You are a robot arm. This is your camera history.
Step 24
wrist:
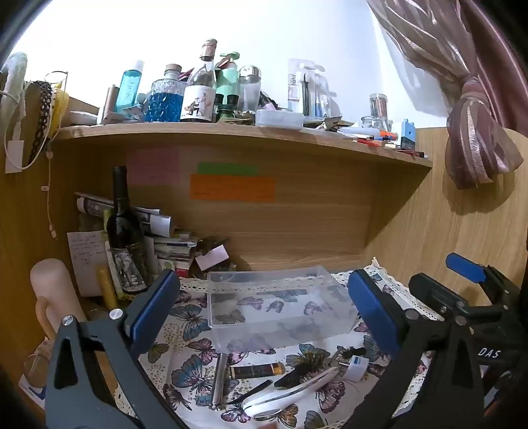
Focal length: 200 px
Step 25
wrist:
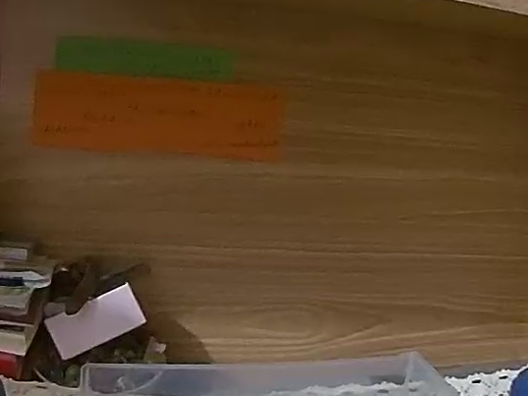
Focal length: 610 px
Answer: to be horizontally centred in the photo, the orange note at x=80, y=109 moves right.
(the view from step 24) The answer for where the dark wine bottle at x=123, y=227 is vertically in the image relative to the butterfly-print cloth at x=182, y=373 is up.
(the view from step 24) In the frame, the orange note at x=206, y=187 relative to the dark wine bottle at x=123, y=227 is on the right.
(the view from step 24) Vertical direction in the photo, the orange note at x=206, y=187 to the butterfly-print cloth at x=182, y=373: down.
